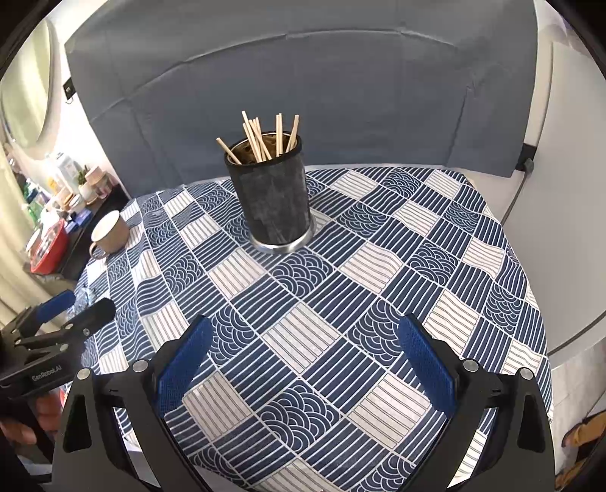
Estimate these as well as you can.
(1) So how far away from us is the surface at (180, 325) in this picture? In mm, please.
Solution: 312 millimetres
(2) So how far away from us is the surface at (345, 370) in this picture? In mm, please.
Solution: 252 millimetres
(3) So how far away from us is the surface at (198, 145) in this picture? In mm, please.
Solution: 474 millimetres
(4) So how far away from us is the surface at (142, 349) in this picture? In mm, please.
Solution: 282 millimetres
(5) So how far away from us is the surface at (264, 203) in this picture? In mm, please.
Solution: 303 millimetres
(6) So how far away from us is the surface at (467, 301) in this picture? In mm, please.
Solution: 277 millimetres
